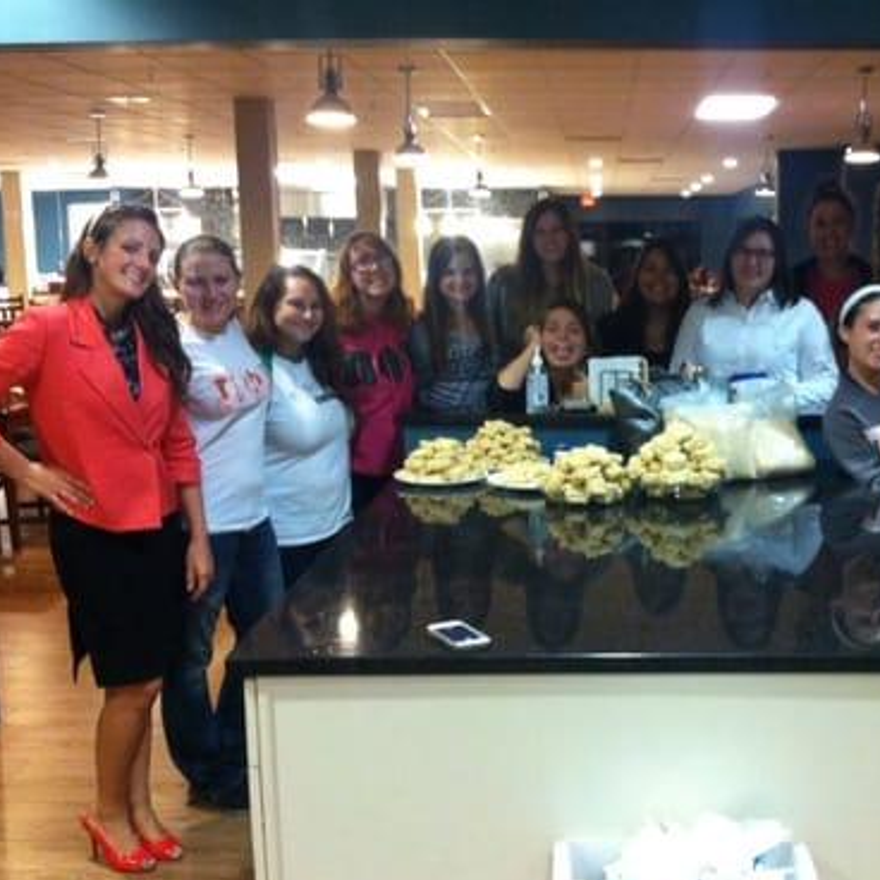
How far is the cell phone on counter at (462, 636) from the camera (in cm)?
161.6
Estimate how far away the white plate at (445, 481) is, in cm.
284.8
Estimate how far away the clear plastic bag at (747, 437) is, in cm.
281.8
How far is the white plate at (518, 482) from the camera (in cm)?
275.1
